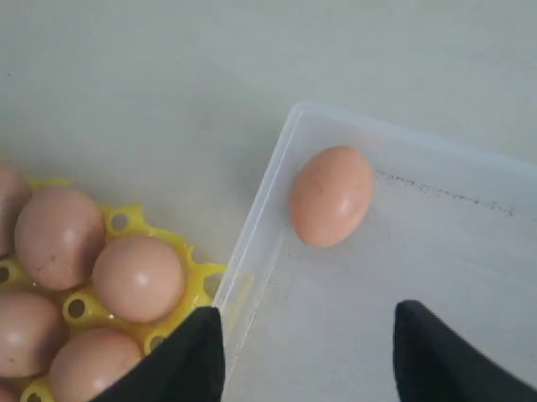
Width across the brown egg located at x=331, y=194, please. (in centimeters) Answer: 4.1 centimeters
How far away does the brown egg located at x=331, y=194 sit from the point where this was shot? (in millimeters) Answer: 238 millimeters
